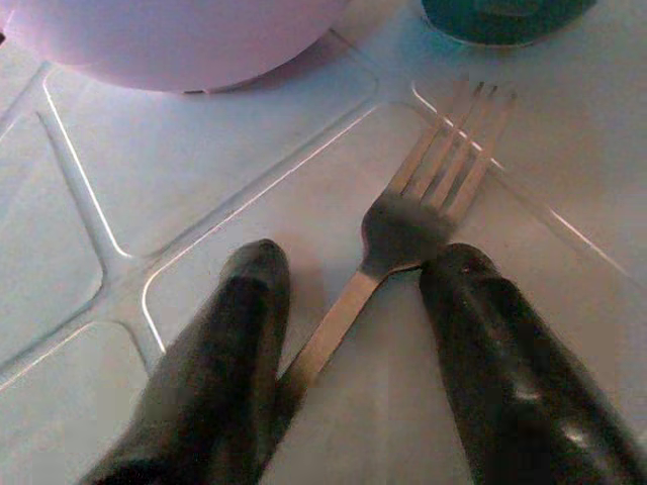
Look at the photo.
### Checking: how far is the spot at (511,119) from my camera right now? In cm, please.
12.2 cm

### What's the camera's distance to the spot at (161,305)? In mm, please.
112 mm

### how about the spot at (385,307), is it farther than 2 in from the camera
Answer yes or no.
yes

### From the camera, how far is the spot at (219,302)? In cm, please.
7.1 cm

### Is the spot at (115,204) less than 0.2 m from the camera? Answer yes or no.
yes

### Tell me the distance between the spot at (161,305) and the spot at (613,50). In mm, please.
158 mm

